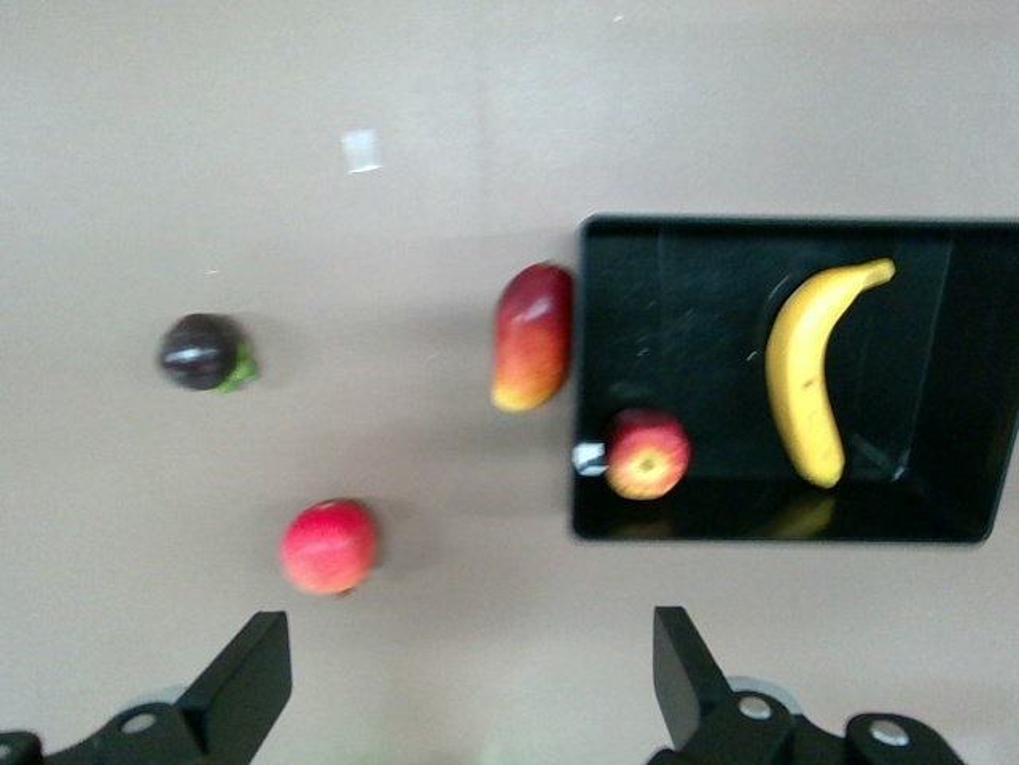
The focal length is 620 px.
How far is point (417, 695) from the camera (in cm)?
63.8
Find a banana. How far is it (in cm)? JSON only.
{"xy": [812, 311], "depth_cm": 47.7}
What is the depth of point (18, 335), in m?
0.529
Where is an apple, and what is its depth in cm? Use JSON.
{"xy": [645, 439], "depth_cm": 48.1}
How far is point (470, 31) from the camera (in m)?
0.456
